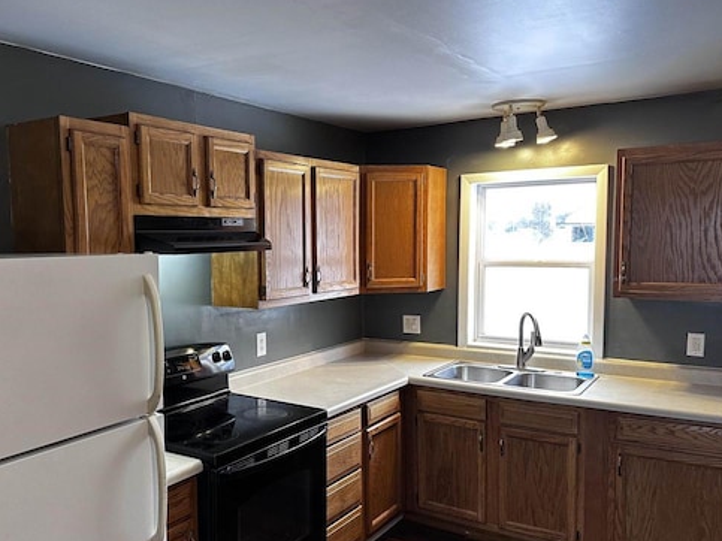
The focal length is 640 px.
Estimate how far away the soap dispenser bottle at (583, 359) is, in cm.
352.0
